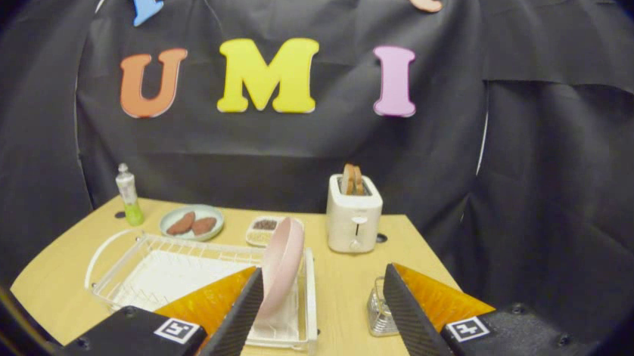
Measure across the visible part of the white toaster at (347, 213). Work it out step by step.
Physical size ≈ 12.8 cm
Opposite edges: (326, 212), (379, 216)
Size in the image = sqrt((379 - 326)^2 + (216 - 212)^2) = 53 px
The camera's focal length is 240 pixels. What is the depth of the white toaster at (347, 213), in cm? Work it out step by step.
Distance from the camera = focal length * physical size / size in the image = 240 * 12.8 / 53 = 58.0 cm
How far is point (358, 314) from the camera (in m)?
0.374
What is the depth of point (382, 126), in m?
0.859
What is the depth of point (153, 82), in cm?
69.3
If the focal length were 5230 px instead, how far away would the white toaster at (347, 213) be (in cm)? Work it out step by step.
Distance from the camera = focal length * physical size / size in the image = 5230 * 12.8 / 53 = 1263.1 cm
